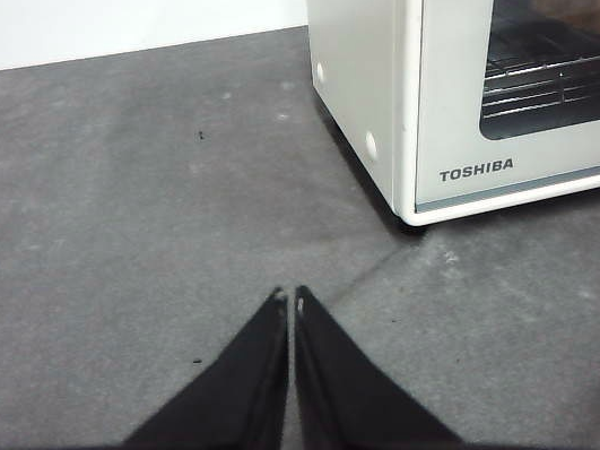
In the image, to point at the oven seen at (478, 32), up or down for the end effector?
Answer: up
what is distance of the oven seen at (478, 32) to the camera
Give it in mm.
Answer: 229
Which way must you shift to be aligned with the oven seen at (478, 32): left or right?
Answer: right
